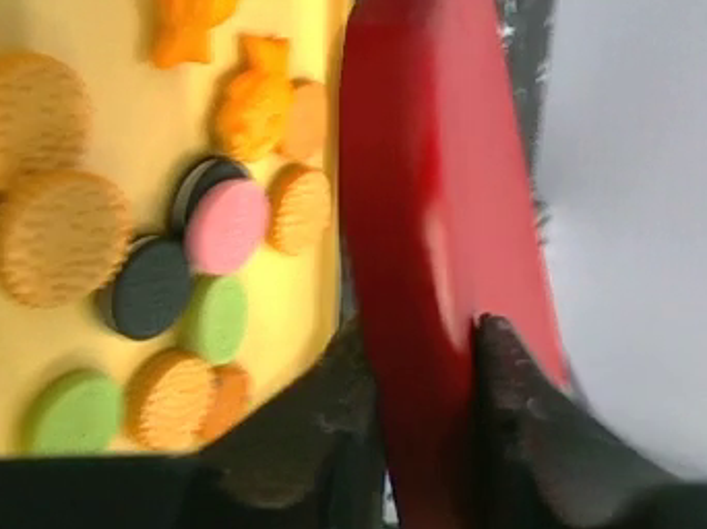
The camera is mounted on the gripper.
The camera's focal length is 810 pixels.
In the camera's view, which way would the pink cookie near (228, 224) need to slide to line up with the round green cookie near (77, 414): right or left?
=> left
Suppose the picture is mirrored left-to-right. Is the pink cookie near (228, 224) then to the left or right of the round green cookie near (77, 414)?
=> left
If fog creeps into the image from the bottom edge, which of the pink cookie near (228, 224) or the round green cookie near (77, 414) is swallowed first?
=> the round green cookie
